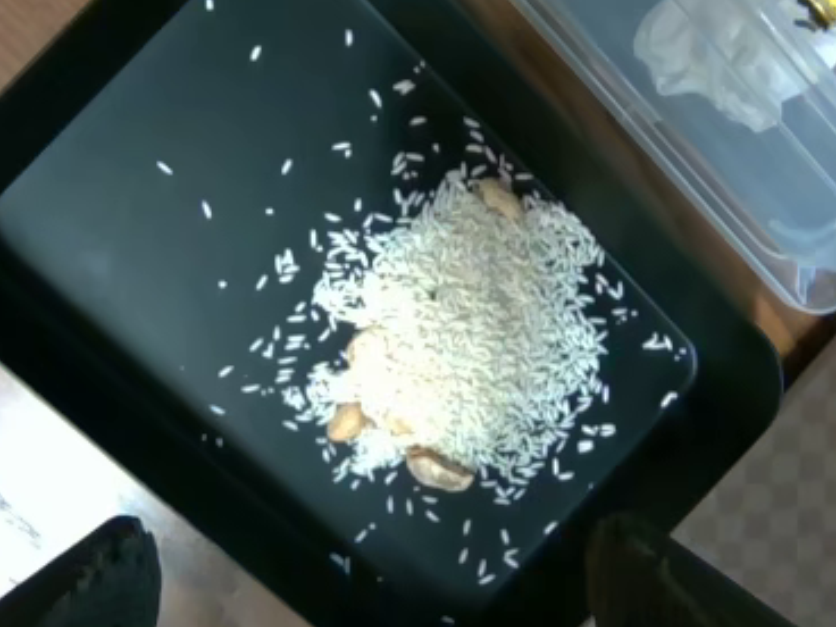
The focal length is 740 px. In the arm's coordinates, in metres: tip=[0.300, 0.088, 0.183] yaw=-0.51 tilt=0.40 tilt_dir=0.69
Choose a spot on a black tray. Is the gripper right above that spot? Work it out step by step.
Black tray: at (60, 248)
Going straight down, the gripper lands at: (288, 341)
Offset right in the picture ≈ -0.084 m
Offset up in the picture ≈ 0.035 m
Picture right, in the arm's axes = (cos(yaw), sin(yaw)) = (cos(-0.51), sin(-0.51)) = (0.873, -0.488)
Picture up, in the arm's axes = (-sin(yaw), cos(yaw)) = (0.488, 0.873)
Move = offset right * picture right + offset up * picture up = -0.084 * (0.873, -0.488) + 0.035 * (0.488, 0.873) = (-0.056, 0.072) m
Goal = tip + move = (0.300, 0.088) + (-0.056, 0.072) = (0.244, 0.160) m
Distance to move = sqrt((-0.056)^2 + 0.072^2) = 0.091 m
Lined up (within 0.02 m)? 0.091 >= 0.02, so no
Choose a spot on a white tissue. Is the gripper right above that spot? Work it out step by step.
White tissue: at (703, 44)
Going straight down, the gripper lands at: (288, 341)
Offset right in the picture ≈ 0.129 m
Offset up in the picture ≈ 0.103 m
Picture right, in the arm's axes = (cos(yaw), sin(yaw)) = (cos(-0.51), sin(-0.51)) = (0.873, -0.488)
Picture up, in the arm's axes = (-sin(yaw), cos(yaw)) = (0.488, 0.873)
Move = offset right * picture right + offset up * picture up = 0.129 * (0.873, -0.488) + 0.103 * (0.488, 0.873) = (0.163, 0.027) m
Goal = tip + move = (0.300, 0.088) + (0.163, 0.027) = (0.463, 0.115) m
Distance to move = sqrt(0.163^2 + 0.027^2) = 0.165 m
Lined up (within 0.02 m)? 0.165 >= 0.02, so no
